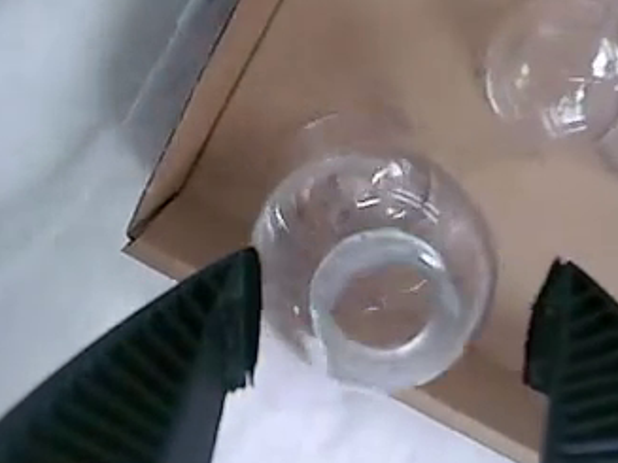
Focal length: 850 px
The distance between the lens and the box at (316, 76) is 21 cm.
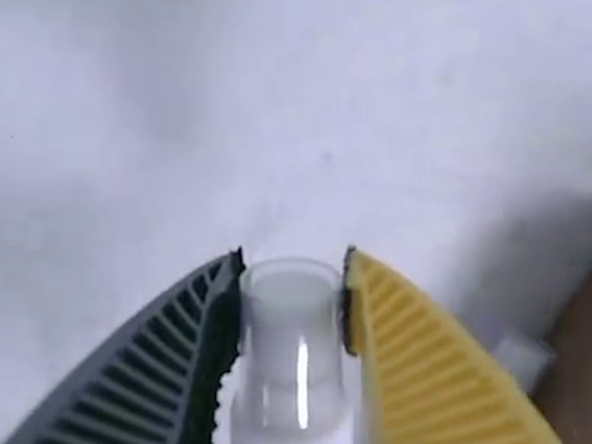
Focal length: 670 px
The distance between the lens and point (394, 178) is 18 cm.
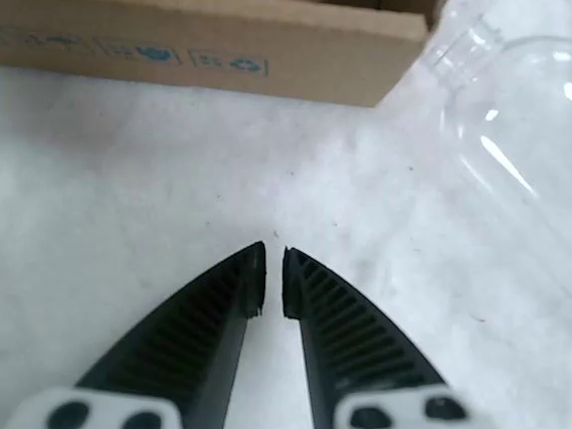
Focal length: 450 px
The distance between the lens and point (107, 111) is 16 cm.
